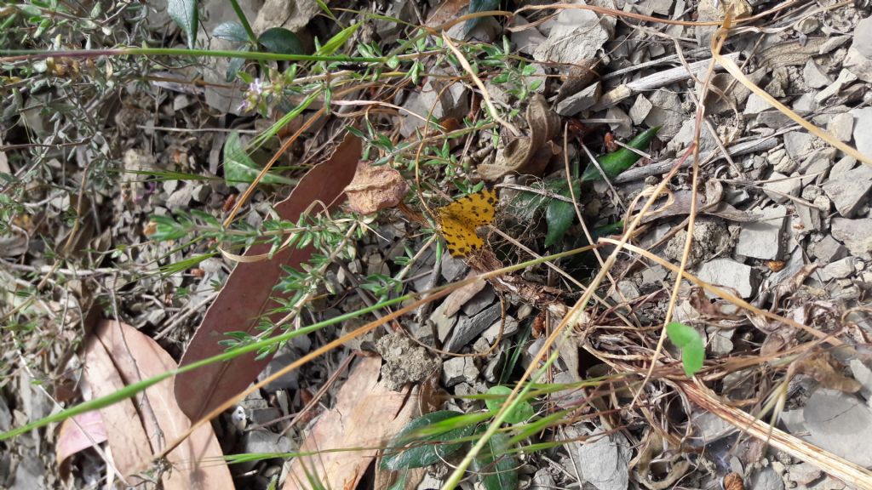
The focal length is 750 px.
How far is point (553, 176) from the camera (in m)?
0.33
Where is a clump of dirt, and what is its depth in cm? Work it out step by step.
Pixel: (702, 242)
Edge pixels: (663, 254), (729, 233)
Size in the image = sqrt((729 - 663)**2 + (254 - 233)**2) = 69 px
Physical size ~ 2.8 cm
Distance from the camera = focal length * physical size / size in the image = 750 * 2.8 / 69 = 30.4 cm
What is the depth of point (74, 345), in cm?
41.4
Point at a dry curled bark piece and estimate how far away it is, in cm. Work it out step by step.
Pixel: (527, 145)
Edge pixels: (496, 179), (553, 110)
Size in the image = sqrt((553 - 496)**2 + (179 - 110)**2) = 89 px
Physical size ~ 3.9 cm
Distance from the camera = focal length * physical size / size in the image = 750 * 3.9 / 89 = 32.9 cm
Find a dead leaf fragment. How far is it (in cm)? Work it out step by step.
Pixel: (256, 291)
Edge pixels: (186, 412), (351, 134)
Size in the image = sqrt((351 - 186)**2 + (412 - 134)**2) = 323 px
Physical size ~ 15.3 cm
Distance from the camera = focal length * physical size / size in the image = 750 * 15.3 / 323 = 35.5 cm
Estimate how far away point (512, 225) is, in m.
0.33
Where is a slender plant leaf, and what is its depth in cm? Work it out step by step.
Pixel: (425, 444)
Edge pixels: (382, 463), (473, 424)
Size in the image = sqrt((473 - 382)**2 + (463 - 424)**2) = 99 px
Physical size ~ 4.1 cm
Distance from the camera = focal length * physical size / size in the image = 750 * 4.1 / 99 = 31.1 cm
